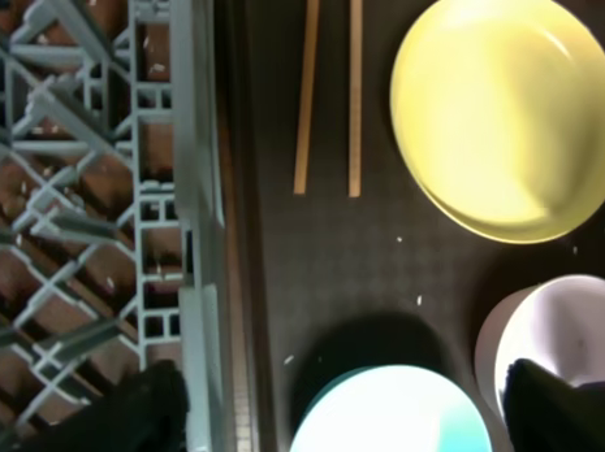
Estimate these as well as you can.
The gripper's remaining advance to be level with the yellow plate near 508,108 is 25.0 cm.
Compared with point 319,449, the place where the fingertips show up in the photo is higher.
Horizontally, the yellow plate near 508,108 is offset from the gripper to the right.
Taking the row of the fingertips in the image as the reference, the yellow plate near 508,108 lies above it.
